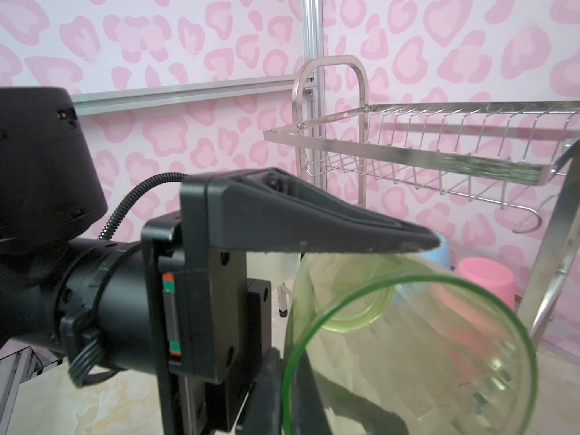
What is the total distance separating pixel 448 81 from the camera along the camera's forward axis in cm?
44.3

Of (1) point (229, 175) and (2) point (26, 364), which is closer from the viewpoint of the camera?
(1) point (229, 175)

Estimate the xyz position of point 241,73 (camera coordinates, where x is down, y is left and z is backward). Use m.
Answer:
(-0.302, 0.109, -0.573)

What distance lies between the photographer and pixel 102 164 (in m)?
0.48

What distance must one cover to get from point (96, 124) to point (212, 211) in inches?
20.57

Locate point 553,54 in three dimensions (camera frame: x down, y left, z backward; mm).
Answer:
(-199, -342, -341)

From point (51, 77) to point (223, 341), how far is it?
1.753ft

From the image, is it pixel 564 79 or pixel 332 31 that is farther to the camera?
pixel 332 31

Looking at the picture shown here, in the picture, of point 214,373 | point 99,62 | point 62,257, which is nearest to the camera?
point 214,373

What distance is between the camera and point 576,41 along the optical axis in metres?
0.33

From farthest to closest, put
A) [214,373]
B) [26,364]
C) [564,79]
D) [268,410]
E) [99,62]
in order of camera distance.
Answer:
[26,364]
[99,62]
[564,79]
[214,373]
[268,410]

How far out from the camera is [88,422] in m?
0.36

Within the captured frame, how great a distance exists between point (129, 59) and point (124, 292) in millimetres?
505

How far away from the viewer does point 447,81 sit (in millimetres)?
445

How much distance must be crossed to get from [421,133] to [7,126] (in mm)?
561

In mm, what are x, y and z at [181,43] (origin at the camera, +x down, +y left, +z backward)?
(-315, 211, -491)

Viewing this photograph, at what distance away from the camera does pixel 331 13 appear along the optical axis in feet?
1.93

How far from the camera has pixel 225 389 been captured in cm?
11.1

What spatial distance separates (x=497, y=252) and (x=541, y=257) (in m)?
0.30

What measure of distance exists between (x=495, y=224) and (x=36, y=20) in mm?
789

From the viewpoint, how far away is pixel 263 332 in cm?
13.2

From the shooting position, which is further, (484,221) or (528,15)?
(484,221)

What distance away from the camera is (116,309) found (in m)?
0.10
